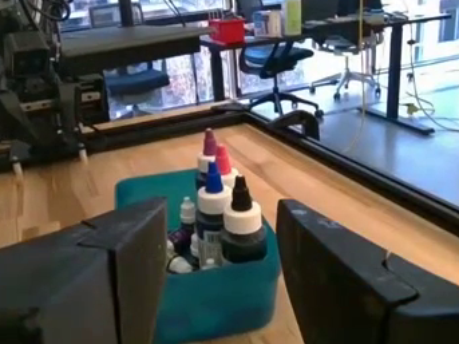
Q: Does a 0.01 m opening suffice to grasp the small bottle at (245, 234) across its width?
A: no
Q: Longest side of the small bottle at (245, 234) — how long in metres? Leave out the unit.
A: 0.061
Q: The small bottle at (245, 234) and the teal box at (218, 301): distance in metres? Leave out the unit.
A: 0.052
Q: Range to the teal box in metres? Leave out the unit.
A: 0.312
